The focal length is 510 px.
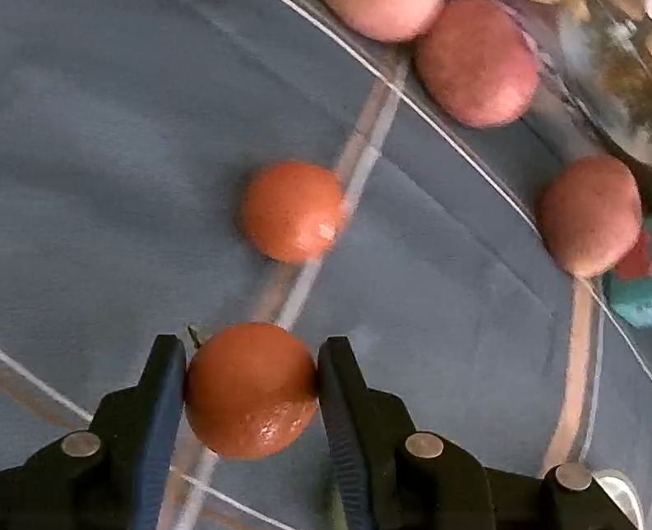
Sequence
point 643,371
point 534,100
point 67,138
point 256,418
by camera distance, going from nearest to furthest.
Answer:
point 256,418
point 67,138
point 534,100
point 643,371

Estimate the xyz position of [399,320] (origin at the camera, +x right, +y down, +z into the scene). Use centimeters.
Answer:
(3.3, 2.5, 22.5)

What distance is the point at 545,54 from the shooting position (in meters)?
0.302

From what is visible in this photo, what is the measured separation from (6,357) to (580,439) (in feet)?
1.054

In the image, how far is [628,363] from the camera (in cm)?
36.2

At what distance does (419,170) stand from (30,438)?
0.214 m

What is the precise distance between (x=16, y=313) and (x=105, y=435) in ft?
0.280

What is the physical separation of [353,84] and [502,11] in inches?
4.22

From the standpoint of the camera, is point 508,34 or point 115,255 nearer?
point 115,255

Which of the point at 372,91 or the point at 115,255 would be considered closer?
the point at 115,255

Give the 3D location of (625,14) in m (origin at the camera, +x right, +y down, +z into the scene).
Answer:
(0.205, -0.154, 0.259)

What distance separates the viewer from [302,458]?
18.5cm

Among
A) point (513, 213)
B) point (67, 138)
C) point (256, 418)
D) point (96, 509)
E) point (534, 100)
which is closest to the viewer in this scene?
point (96, 509)

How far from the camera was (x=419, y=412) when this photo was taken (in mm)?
222

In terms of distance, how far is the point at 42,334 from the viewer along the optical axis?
14.2 centimetres

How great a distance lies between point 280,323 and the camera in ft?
0.633

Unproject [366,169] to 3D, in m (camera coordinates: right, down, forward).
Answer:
(0.019, -0.044, 0.234)

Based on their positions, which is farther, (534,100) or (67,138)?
(534,100)

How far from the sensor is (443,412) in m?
0.230

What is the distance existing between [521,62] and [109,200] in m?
0.230

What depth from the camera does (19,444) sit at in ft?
0.425

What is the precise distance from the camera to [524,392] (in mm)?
265

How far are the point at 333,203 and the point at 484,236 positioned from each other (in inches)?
4.95
